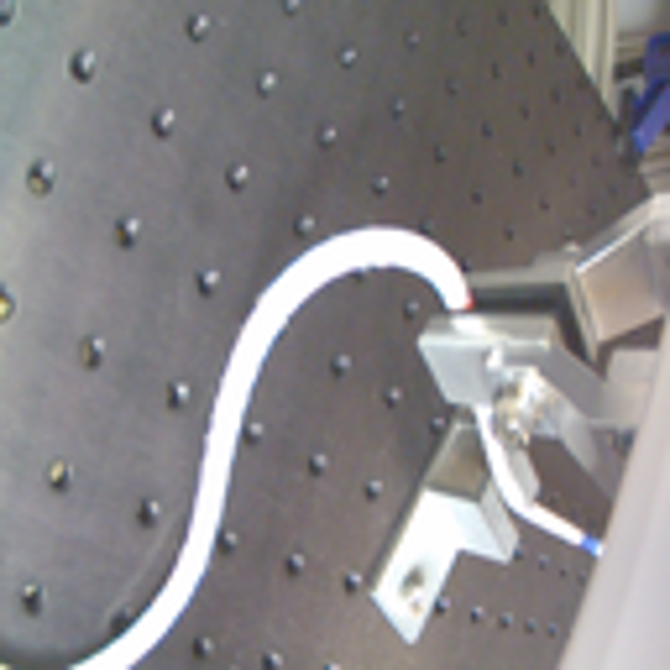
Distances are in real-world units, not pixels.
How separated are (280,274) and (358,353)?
35mm

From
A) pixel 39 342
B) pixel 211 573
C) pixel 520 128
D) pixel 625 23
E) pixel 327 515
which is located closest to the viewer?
pixel 39 342

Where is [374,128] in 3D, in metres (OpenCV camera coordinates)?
(0.015, -0.053, 0.183)

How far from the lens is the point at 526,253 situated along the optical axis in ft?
0.78

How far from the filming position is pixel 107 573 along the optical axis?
0.13m

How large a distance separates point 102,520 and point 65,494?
1.1 centimetres

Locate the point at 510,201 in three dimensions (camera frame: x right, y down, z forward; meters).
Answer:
(0.079, -0.044, 0.231)

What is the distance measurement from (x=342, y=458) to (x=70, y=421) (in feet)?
0.28

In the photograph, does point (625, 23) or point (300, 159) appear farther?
point (625, 23)

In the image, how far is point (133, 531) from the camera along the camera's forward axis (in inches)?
5.21

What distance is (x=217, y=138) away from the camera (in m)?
0.15

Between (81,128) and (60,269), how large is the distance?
0.03 metres

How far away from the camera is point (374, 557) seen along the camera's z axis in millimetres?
182

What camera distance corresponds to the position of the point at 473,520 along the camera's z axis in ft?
0.60

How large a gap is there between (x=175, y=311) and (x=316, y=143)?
0.201ft

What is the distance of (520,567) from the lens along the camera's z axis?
0.24 metres

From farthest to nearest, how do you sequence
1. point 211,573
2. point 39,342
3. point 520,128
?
point 520,128
point 211,573
point 39,342

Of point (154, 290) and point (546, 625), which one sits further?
point (546, 625)

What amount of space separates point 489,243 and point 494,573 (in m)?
0.11

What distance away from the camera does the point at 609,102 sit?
1.076 ft

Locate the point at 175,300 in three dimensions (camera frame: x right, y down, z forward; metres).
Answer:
(-0.041, -0.006, 0.140)

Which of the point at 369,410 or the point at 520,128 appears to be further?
the point at 520,128

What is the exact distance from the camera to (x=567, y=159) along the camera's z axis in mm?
266
